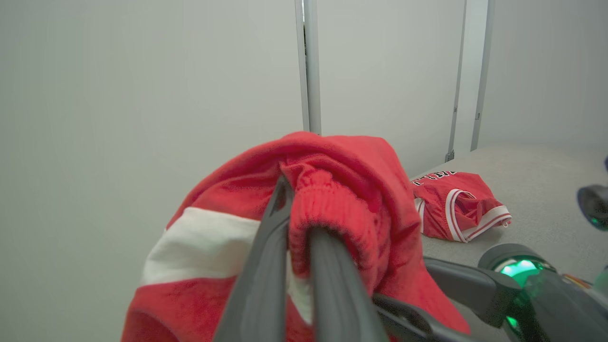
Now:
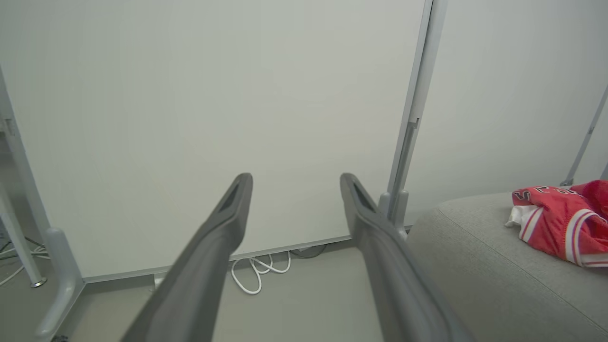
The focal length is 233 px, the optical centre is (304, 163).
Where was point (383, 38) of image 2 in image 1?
[267, 67]
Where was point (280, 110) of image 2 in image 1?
[174, 158]
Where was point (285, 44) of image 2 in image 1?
[163, 89]
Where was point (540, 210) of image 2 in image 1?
[423, 203]
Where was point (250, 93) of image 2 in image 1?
[133, 147]
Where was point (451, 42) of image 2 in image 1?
[332, 62]
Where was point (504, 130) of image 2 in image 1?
[394, 126]
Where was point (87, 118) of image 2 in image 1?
out of view
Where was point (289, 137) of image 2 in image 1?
[193, 182]
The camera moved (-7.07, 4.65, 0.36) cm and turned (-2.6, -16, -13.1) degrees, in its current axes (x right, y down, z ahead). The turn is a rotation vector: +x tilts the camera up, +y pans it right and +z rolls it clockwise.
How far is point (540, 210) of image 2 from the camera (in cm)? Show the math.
Same point in image 1: (423, 203)
Lens distortion: too large to triangulate
Depth by eye ≈ 39.5 cm
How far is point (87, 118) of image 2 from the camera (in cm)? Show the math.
Same point in image 1: out of view, so can't triangulate
Depth by eye ≈ 48.4 cm
